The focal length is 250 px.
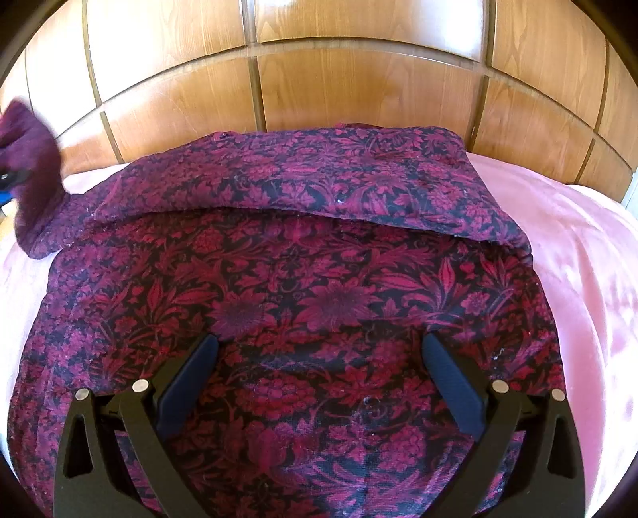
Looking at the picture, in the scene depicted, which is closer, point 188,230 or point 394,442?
point 394,442

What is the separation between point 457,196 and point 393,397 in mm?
117

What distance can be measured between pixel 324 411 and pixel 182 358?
0.189ft

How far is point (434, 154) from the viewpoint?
0.20 metres

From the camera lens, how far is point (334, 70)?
0.30 metres

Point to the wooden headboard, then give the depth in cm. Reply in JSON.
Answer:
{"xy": [359, 88], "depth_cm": 32.3}

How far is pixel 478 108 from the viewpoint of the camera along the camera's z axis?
12.37 inches

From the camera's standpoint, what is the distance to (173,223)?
0.15 m

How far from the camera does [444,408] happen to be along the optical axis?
0.263 ft

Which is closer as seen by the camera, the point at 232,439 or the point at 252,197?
the point at 232,439

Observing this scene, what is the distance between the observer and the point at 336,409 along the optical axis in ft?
0.27

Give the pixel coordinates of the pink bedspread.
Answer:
(590,271)

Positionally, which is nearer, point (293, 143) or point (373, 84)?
point (293, 143)

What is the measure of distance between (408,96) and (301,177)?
34.0cm

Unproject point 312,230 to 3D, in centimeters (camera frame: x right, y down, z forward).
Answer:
(-0.4, -2.1, 14.0)

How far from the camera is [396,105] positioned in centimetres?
34.2

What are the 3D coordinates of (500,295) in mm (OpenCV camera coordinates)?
(101, 16, 109)

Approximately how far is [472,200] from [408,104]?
32.4cm

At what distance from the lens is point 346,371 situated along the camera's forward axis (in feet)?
0.31
